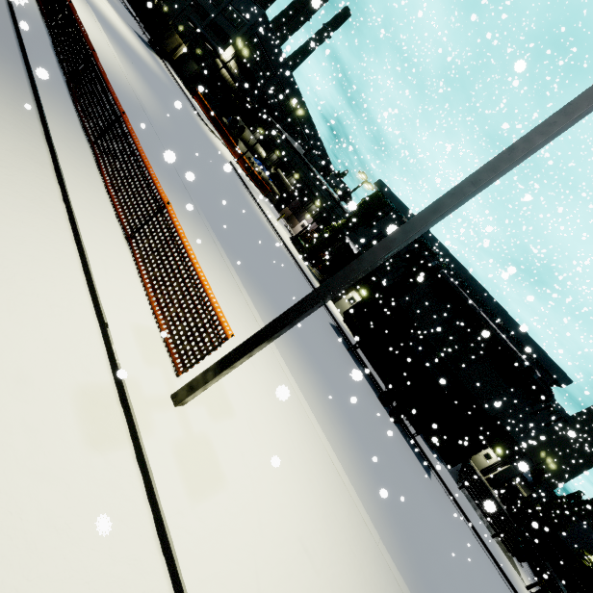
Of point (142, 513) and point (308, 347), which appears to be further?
point (308, 347)

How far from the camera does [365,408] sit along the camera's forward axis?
49.0ft

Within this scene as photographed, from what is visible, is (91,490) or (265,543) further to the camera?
(265,543)

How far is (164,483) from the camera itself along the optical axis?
3.37 m

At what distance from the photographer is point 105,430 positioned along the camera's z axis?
3336mm

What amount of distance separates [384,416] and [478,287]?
13.8 metres

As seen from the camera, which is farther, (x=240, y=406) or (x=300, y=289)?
(x=300, y=289)

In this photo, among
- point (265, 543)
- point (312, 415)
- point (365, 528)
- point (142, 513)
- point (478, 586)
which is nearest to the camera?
point (142, 513)

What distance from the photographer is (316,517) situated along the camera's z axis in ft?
17.7

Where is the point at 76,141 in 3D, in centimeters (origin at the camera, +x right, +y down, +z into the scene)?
(-471, -333, 654)

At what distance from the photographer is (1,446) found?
2.52 metres

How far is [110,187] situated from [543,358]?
27238mm

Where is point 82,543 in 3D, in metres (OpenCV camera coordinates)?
(-1.79, 2.07, 2.59)

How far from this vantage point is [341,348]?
64.2ft

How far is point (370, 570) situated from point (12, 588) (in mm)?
5871

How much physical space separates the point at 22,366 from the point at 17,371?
0.07m

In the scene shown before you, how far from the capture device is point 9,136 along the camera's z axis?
503cm

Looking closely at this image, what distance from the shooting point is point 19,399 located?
2.85 m

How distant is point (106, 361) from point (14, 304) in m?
1.14

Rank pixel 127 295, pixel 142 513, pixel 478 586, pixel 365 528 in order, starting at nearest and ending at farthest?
1. pixel 142 513
2. pixel 127 295
3. pixel 365 528
4. pixel 478 586

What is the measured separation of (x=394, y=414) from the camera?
62.6 feet

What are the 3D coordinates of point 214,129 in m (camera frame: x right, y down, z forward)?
(-10.82, -21.98, 40.26)

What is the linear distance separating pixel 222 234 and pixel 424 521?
1354cm
